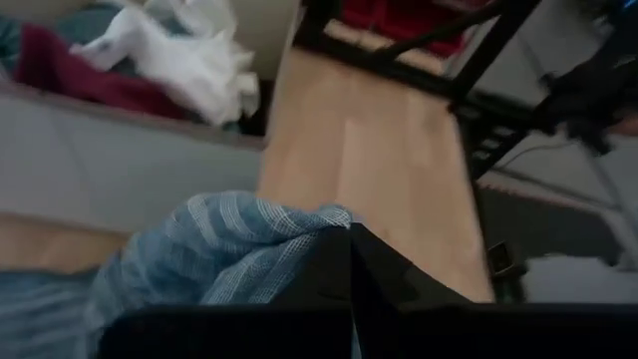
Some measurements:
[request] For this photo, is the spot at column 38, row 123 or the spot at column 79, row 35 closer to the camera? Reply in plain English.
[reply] The spot at column 38, row 123 is the nearer one.
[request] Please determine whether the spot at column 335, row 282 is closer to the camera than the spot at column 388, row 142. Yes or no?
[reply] yes
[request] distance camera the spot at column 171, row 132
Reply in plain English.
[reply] About 221 mm from the camera.
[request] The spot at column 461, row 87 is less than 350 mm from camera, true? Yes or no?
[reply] no
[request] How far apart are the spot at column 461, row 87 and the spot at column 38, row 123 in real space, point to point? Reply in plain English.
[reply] approx 760 mm
